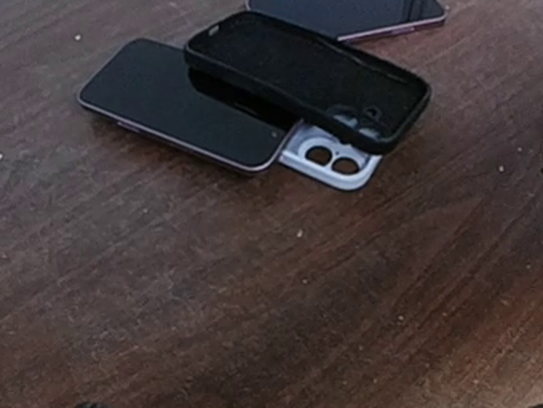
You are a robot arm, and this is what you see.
How far off is the spot at <286, 298> from whoever took this picture in cm? A rough figure will do. Reply in plain English.
About 27 centimetres from the camera.
Which sits closer to the camera, the spot at <524, 2> or the spot at <275, 370>, in this frame? Reply in plain English.
The spot at <275, 370> sits closer.
Estimate how far the spot at <214, 268> lies from the spot at <224, 8> in the physical scene. In cm, please. A rough figure will do. Reply in plain English.
23 centimetres or so.
Say how far the spot at <524, 2> is from the spot at <275, 370>. In cm, please. A rough figure will do. Reply in plain English.
Estimated: 36 centimetres.
Of the spot at <224, 8> and the spot at <214, 268>, which lies nearer to the camera? Reply in plain English.
The spot at <214, 268> is nearer the lens.
